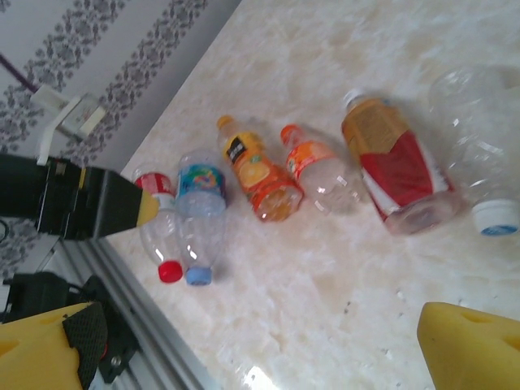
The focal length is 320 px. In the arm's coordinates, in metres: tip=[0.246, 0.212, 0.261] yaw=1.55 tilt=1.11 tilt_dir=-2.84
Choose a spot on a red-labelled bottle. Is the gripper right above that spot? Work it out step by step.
Red-labelled bottle: pixel (390, 162)
Spot straight below the gripper: (415, 369)
Gap right in the image ≈ 0.030 m (as if seen from straight overhead; perspective puts the point's pixel left of the landing spot)
Gap up in the image ≈ 0.165 m
Image right, in the arm's axes = (cos(yaw), sin(yaw)) = (cos(1.55), sin(1.55)) = (0.021, 1.000)
Image up, in the arm's axes = (-sin(yaw), cos(yaw)) = (-1.000, 0.021)
Move = gap right × image right + gap up × image up = 0.030 × (0.021, 1.000) + 0.165 × (-1.000, 0.021) = (-0.164, 0.033) m
Target = tip + move = (0.246, 0.212) + (-0.164, 0.033) = (0.082, 0.245) m
Distance to move = √((-0.164)² + 0.033²) = 0.167 m
Lined up (within 0.02 m)? 0.167 ≥ 0.02, so no
